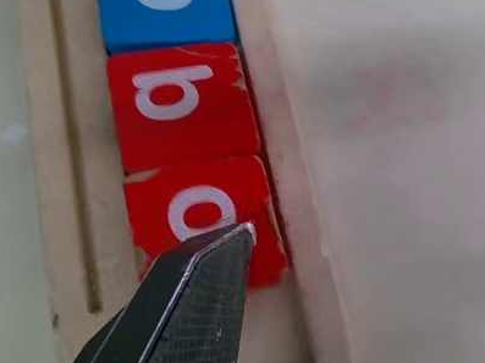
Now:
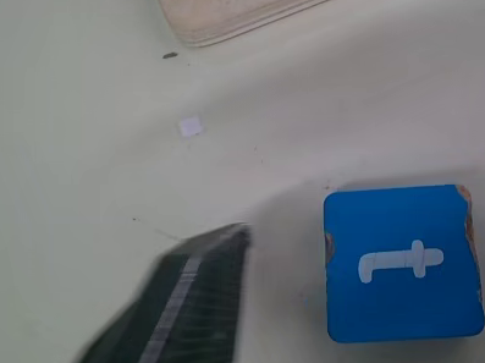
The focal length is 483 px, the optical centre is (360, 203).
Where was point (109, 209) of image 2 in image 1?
out of view
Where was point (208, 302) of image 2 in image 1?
on the gripper
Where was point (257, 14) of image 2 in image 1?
out of view
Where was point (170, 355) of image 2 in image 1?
on the gripper
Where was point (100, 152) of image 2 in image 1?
out of view
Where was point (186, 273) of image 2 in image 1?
on the gripper
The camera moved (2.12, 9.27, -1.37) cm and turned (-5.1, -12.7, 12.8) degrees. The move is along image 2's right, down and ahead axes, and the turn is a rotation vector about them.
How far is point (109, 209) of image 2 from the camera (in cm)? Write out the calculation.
Same point in image 1: out of view, so can't triangulate
Depth ≈ 11.3 cm
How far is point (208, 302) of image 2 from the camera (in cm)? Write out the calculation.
Same point in image 1: it moves with the camera, so can't triangulate
Depth ≈ 7.5 cm
